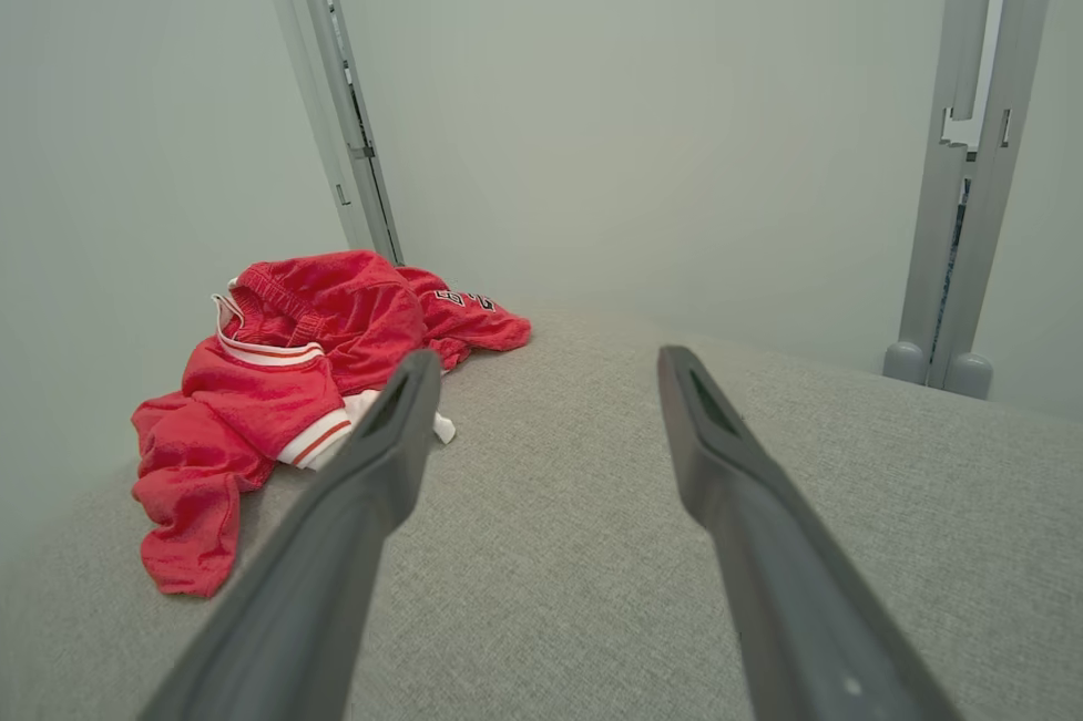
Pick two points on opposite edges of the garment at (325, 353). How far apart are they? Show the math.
True size ≈ 26.1 cm
Opposite edges: (141, 502), (427, 272)
Size in the image = sqrt((427 - 141)^2 + (502 - 272)^2) = 367 px
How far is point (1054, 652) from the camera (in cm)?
19.4
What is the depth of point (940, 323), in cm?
61.6
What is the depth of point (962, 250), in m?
0.574
